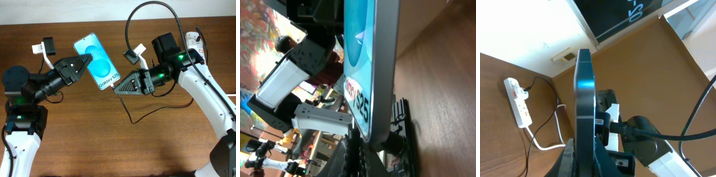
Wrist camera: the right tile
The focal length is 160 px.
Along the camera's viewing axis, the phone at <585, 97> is 7 centimeters out.
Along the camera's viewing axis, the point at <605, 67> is 97 centimeters out.
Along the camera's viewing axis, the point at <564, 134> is 87 centimeters out.
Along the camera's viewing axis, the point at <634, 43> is 94 centimeters out.
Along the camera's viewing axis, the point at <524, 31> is 58 centimeters out.
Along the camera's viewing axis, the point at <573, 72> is 105 centimeters out.
